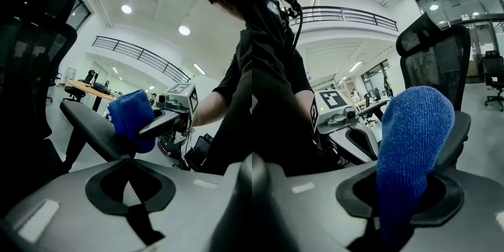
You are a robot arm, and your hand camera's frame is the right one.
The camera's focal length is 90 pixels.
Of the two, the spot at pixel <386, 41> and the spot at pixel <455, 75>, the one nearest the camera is the spot at pixel <455, 75>.
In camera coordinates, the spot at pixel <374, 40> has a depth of 1.97 m.
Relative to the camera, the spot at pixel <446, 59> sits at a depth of 0.24 m.
